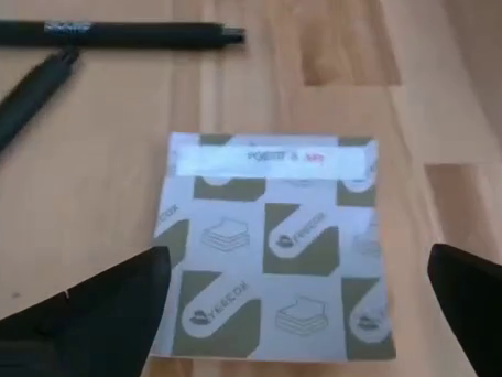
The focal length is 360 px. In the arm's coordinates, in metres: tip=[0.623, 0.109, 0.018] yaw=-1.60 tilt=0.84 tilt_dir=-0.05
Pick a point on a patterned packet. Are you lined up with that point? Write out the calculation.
Patterned packet: at (275, 252)
Spot straight below the gripper: (303, 265)
Error right in the picture ~ -0.009 m
Error up in the picture ~ 0.004 m
Picture right, in the arm's axes = (cos(yaw), sin(yaw)) = (cos(-1.60), sin(-1.60)) = (-0.029, -1.000)
Picture up, in the arm's axes = (-sin(yaw), cos(yaw)) = (1.000, -0.029)
Move = error right * picture right + error up * picture up = -0.009 * (-0.029, -1.000) + 0.004 * (1.000, -0.029) = (0.004, 0.009) m
Target = tip + move = (0.623, 0.109) + (0.004, 0.009) = (0.627, 0.118) m
Length of the move = sqrt(0.004**2 + 0.009**2) = 0.010 m
Lined up (within 0.02 m)? 0.010 < 0.02, so yes
